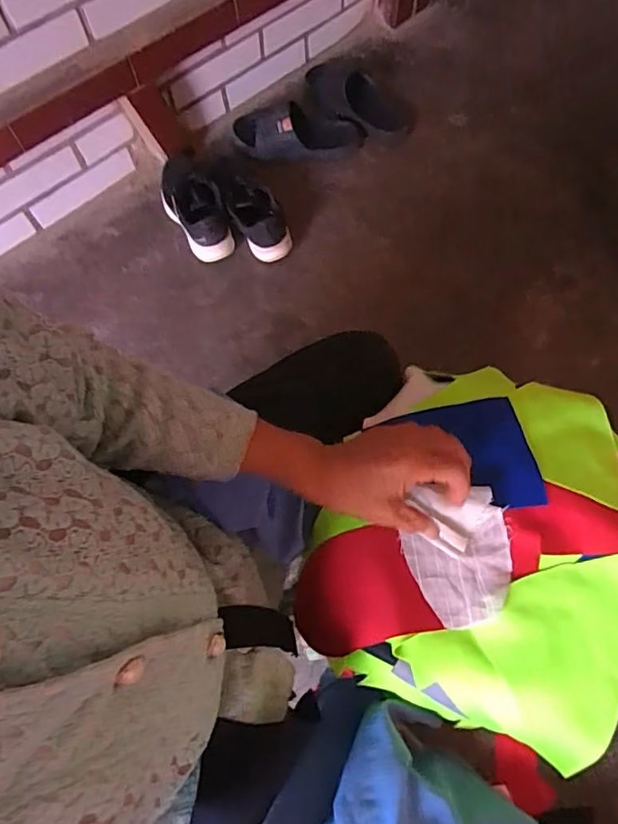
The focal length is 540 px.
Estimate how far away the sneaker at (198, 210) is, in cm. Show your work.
Opposite edges: (171, 158), (222, 261)
True size across the line of sight ~ 23.0 cm
Size in the image = sqrt((222 - 171)**2 + (261 - 158)**2) = 115 px
Distance from the camera = focal length * true size / size in the image = 540 * 23.0 / 115 = 108.0 cm
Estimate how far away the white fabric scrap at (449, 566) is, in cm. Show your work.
Opposite edges: (471, 487), (470, 627)
True size across the line of sight ~ 12.0 cm
Size in the image = sqrt((471 - 470)**2 + (627 - 487)**2) = 140 px
Distance from the camera = focal length * true size / size in the image = 540 * 12.0 / 140 = 46.3 cm
